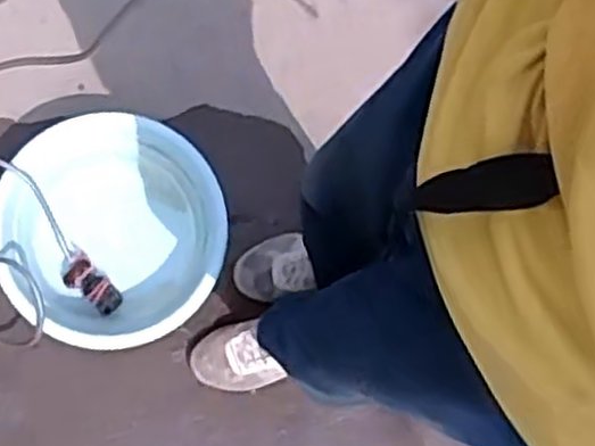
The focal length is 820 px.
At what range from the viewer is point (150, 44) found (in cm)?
138.1

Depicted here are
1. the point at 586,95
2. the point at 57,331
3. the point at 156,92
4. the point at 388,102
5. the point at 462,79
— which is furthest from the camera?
the point at 156,92

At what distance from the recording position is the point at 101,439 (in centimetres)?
129.4

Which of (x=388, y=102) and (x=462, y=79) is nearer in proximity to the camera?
(x=462, y=79)

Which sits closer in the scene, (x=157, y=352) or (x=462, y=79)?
(x=462, y=79)

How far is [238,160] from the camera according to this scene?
54.76 inches

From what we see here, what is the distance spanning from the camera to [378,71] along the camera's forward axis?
4.766 ft

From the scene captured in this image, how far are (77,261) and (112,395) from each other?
0.725ft

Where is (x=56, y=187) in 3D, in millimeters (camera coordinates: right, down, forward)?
(-382, -56, 1265)

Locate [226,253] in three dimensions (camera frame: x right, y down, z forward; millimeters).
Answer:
(-115, 48, 1329)

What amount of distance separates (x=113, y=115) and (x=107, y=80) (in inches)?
4.21

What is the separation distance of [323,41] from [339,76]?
0.07 m

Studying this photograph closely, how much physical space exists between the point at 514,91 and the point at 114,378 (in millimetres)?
986

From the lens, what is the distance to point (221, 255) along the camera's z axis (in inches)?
52.08

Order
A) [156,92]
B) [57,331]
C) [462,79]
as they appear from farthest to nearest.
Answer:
1. [156,92]
2. [57,331]
3. [462,79]

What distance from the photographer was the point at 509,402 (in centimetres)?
54.3

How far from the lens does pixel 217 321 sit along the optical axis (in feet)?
4.38

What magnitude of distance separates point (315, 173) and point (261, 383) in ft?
1.66

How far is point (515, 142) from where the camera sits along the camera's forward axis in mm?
456

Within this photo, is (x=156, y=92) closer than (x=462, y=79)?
No

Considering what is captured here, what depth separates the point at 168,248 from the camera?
134.9 cm

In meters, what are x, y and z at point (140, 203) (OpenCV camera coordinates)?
(-0.258, -0.032, 1.332)

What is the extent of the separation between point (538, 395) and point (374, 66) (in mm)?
998
